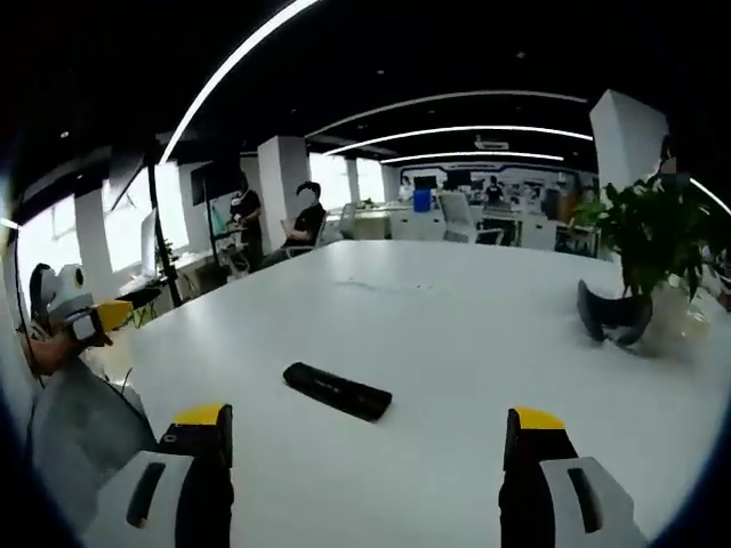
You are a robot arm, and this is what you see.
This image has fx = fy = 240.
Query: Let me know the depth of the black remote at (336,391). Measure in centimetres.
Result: 26.3 cm.
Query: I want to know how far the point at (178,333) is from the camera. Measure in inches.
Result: 17.7 in.
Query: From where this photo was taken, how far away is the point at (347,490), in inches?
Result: 6.2 in.
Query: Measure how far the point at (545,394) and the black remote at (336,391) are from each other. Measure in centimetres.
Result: 25.3 cm.
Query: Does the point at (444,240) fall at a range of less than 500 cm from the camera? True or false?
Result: True.
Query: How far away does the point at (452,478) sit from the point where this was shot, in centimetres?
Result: 15.3 cm.
